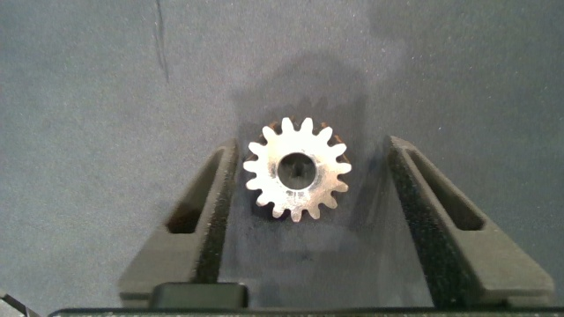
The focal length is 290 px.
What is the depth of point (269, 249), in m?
0.15
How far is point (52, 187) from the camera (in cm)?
14.8
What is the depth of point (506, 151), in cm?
12.7
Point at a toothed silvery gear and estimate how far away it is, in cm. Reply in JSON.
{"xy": [296, 167], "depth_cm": 12.0}
